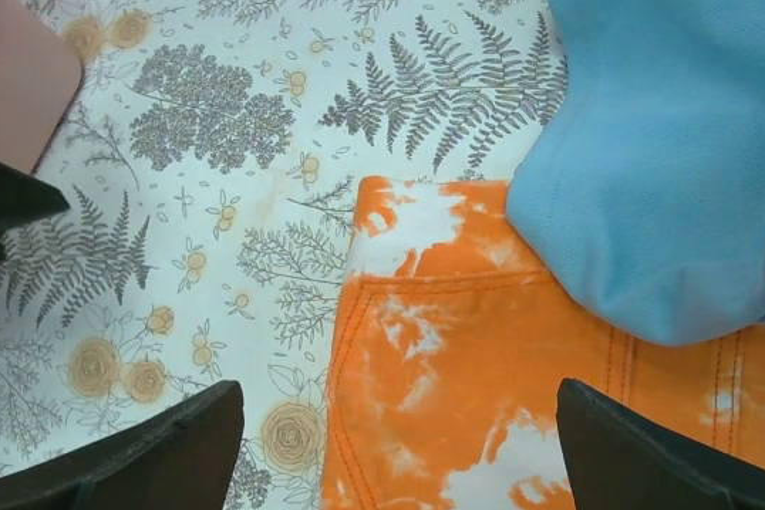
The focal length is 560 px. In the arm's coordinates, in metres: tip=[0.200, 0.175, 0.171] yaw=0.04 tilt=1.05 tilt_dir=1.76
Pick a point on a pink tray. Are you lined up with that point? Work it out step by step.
Pink tray: at (13, 71)
Spot straight below the gripper: (469, 404)
Error right in the image ≈ -0.281 m
Error up in the image ≈ 0.206 m
Image right, in the arm's axes = (cos(yaw), sin(yaw)) = (cos(0.04), sin(0.04)) = (0.999, 0.040)
Image up, in the arm's axes = (-sin(yaw), cos(yaw)) = (-0.040, 0.999)
Move = error right · image right + error up · image up = -0.281 · (0.999, 0.040) + 0.206 · (-0.040, 0.999) = (-0.289, 0.195) m
Target = tip + move = (0.200, 0.175) + (-0.289, 0.195) = (-0.089, 0.370) m
Distance to move = √((-0.289)² + 0.195²) = 0.349 m
Lined up (within 0.02 m)? 0.349 ≥ 0.02, so no
